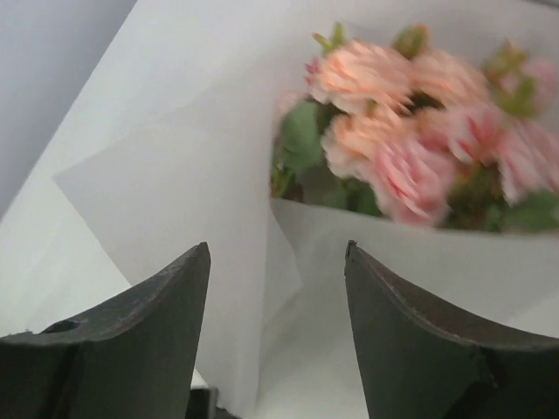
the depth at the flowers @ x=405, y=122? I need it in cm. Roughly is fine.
28 cm.
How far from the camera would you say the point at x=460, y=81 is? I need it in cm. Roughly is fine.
28 cm.
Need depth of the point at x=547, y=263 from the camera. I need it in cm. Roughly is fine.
27 cm.
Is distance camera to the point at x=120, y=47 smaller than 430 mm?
No.
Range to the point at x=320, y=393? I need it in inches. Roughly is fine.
13 in.
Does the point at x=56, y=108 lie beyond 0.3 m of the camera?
Yes.
